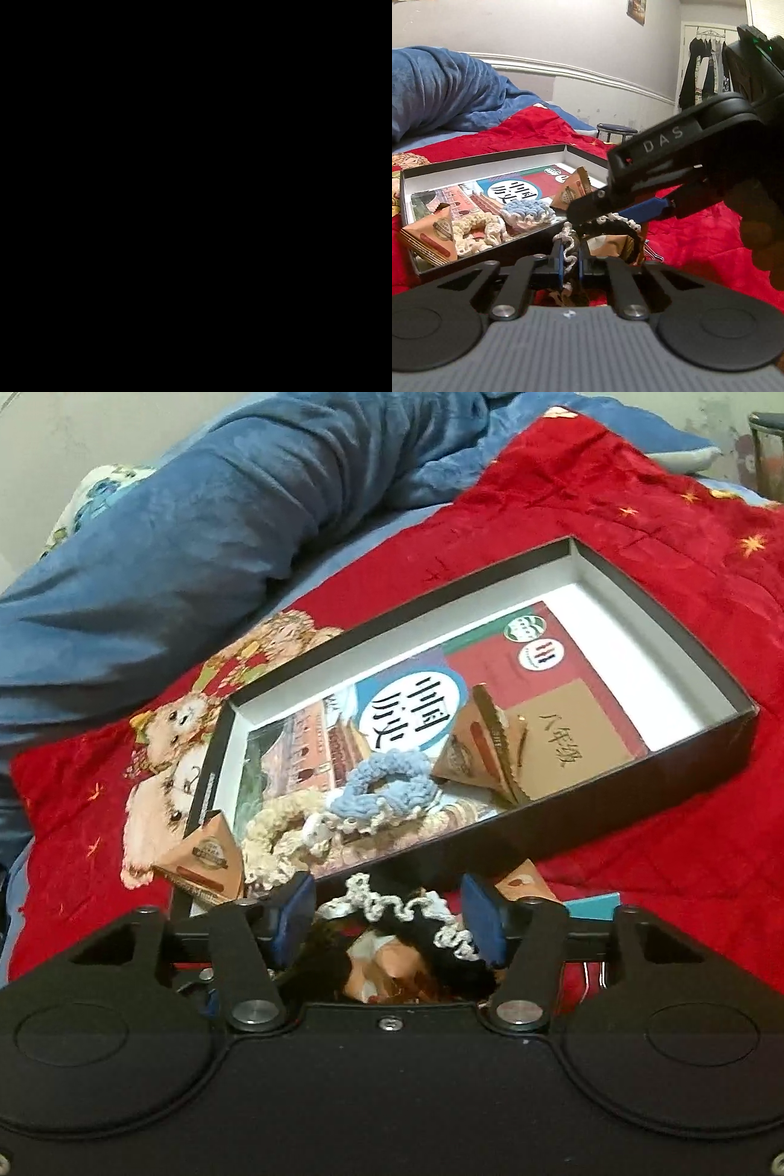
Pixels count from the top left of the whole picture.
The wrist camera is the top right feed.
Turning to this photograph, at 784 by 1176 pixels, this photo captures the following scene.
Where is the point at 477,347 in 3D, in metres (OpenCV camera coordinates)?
(-0.026, 0.037, 0.040)

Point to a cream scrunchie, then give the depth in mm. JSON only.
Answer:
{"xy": [476, 232], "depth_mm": 215}

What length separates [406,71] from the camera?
353mm

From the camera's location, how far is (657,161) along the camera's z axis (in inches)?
4.13

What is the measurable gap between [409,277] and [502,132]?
54.9 centimetres

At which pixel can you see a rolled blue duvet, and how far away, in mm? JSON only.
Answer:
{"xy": [407, 87], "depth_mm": 374}

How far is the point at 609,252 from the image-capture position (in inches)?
6.63

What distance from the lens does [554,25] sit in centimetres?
115.5

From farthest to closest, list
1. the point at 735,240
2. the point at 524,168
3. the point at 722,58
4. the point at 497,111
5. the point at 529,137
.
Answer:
the point at 722,58 → the point at 497,111 → the point at 529,137 → the point at 524,168 → the point at 735,240

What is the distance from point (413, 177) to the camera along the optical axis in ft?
0.825

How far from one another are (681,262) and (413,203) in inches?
13.04

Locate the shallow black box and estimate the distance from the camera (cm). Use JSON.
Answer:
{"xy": [482, 164], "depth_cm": 33.5}

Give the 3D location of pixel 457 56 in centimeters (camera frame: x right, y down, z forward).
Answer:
(-39.5, -43.5, 51.0)

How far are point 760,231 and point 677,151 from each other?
0.264 ft

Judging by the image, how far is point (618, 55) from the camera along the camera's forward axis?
168.4 centimetres

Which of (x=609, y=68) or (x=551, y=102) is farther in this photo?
(x=609, y=68)

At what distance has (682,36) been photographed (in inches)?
94.36

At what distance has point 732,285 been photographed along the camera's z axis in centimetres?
17.4

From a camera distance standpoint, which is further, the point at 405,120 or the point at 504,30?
the point at 504,30

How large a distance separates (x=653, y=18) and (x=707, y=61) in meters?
0.955

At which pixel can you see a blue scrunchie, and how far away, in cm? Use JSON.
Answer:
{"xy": [528, 209], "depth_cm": 23.3}
